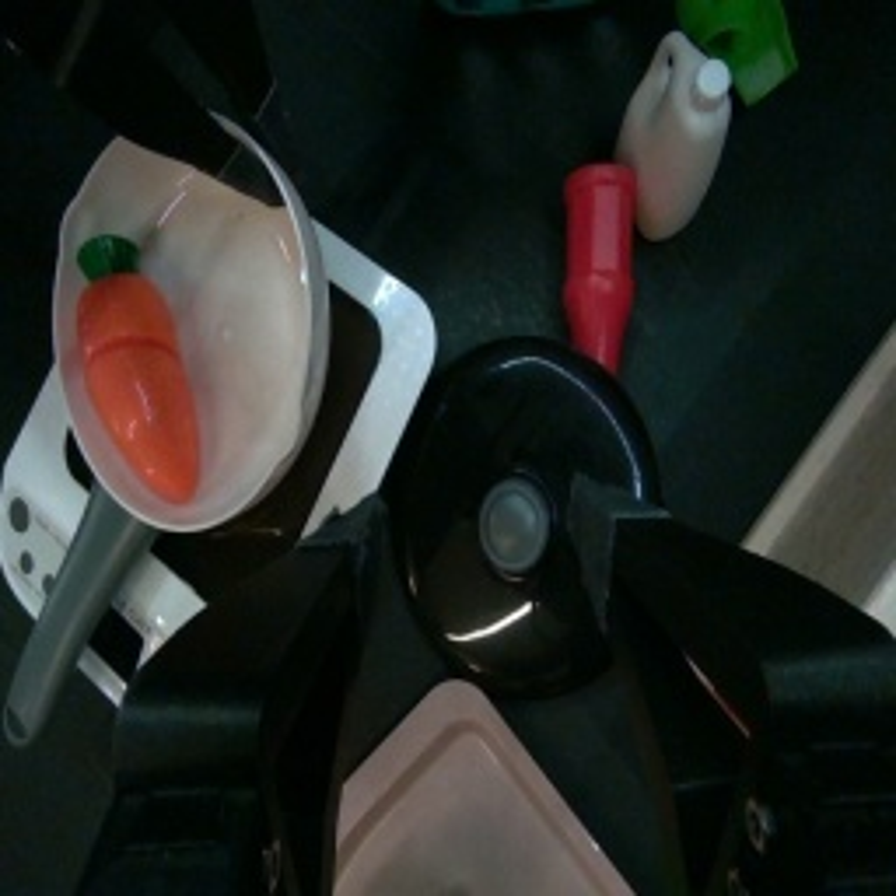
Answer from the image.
Operator: How far should the jaws open to grab the white bottle @ x=684, y=145?
Robot: My estimate is 4.0 cm.
Operator: So how far away from us is the round black lid @ x=519, y=530 in this picture?
Robot: The camera is 21.3 cm from the round black lid @ x=519, y=530.
